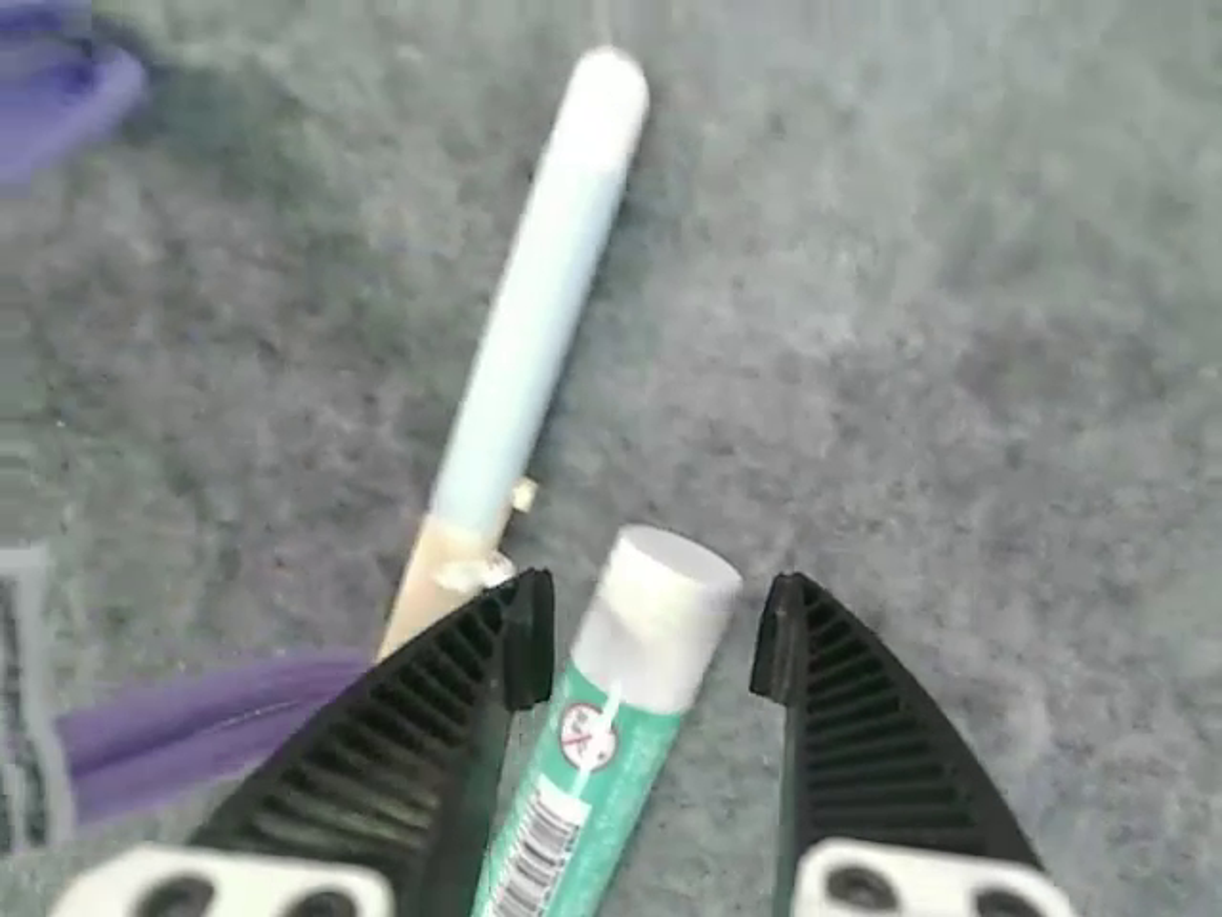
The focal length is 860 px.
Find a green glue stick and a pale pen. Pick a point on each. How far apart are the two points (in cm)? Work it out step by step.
Green glue stick: at (619, 707), depth ≈ 14.2 cm
Pale pen: at (535, 325), depth ≈ 13.4 cm
Gap across the image ≈ 6.3 cm
Depth gap = 14.2 - 13.4 = 0.8 cm
Total distance = sqrt(gap across the image^2 + depth gap^2) = sqrt(6.3^2 + 0.8^2) = 6.4 cm
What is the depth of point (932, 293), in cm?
13.2
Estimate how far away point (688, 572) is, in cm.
13.7
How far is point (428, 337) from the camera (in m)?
0.149
